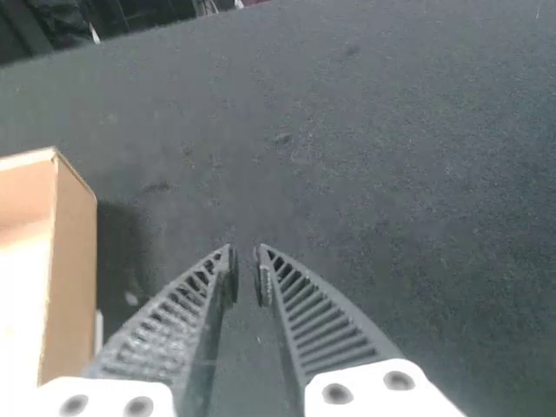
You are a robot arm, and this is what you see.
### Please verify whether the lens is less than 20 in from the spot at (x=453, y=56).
yes

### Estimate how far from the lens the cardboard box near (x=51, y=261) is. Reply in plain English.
About 7.3 in.

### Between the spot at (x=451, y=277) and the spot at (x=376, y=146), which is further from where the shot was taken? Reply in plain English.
The spot at (x=376, y=146) sits farther back.

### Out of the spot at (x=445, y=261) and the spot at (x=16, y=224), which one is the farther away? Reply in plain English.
The spot at (x=16, y=224) sits farther back.

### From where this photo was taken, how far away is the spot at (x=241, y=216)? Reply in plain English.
The camera is 9.8 in from the spot at (x=241, y=216).

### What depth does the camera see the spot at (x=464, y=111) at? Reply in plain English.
It's roughly 10.7 in from the lens.

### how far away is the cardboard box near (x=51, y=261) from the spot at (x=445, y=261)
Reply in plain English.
My estimate is 7.9 in.

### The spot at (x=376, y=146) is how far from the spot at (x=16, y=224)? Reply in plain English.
Looks like 9.6 in.

